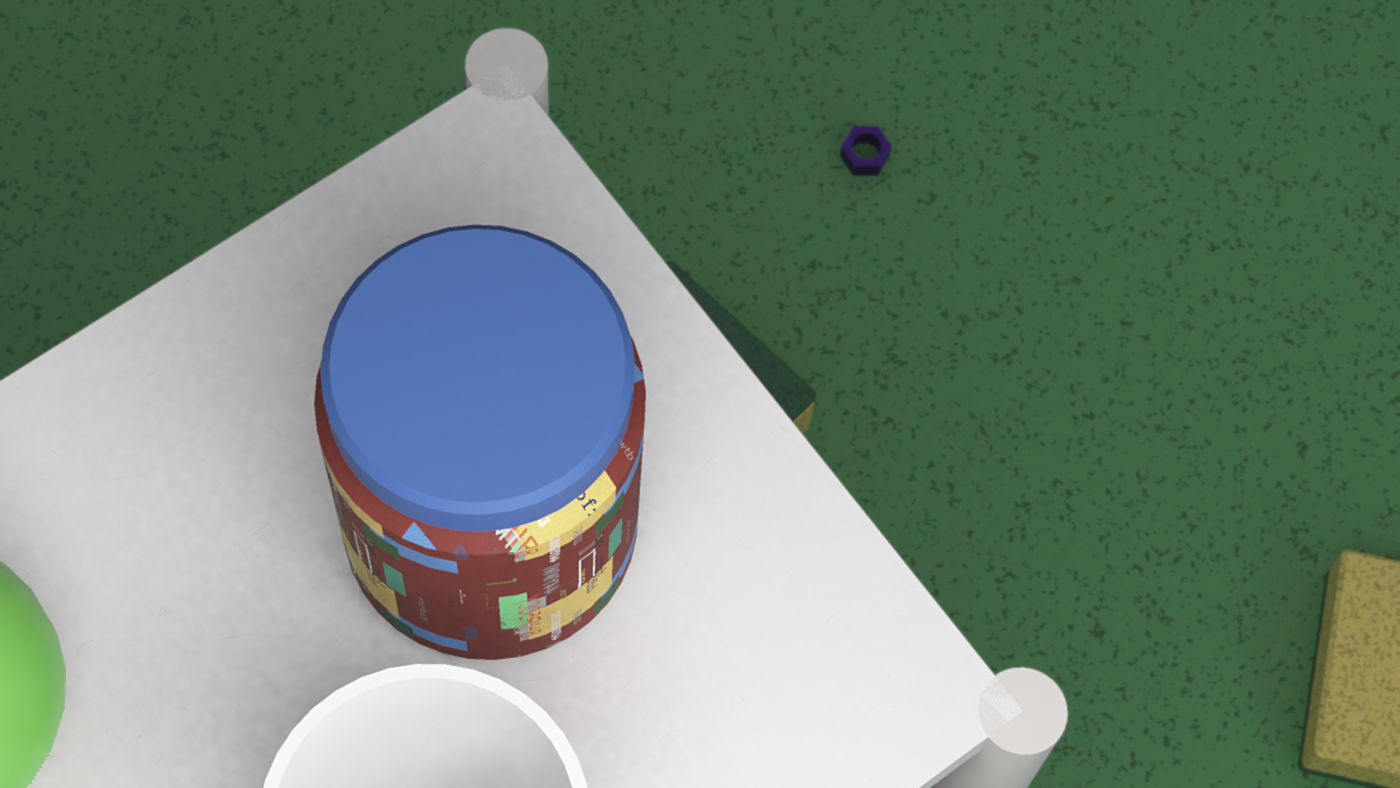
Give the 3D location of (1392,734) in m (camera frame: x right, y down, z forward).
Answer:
(0.274, 0.135, 1.097)

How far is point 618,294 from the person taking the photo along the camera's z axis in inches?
27.83

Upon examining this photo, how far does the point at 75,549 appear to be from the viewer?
2.217ft

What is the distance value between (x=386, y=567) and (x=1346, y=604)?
599mm

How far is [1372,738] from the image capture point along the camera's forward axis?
109.6 cm

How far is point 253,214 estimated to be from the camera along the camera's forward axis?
3.906 feet

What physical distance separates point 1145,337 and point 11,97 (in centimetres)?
50.2

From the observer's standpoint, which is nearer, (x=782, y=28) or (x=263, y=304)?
(x=263, y=304)

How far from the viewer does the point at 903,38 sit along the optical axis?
1236 millimetres

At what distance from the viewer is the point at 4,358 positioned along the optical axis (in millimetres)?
1161

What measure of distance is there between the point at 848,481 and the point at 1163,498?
0.132 m

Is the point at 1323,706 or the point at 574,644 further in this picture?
the point at 1323,706

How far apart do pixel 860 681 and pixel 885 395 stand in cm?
50.7

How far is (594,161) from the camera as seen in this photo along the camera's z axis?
120.7 cm

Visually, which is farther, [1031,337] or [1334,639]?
[1031,337]

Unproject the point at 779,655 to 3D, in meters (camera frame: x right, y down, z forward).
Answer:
(0.019, 0.064, 0.674)

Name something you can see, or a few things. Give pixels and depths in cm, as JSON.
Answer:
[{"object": "jar", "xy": [483, 439], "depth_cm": 57.8}]

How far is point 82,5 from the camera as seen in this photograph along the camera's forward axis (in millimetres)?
1224
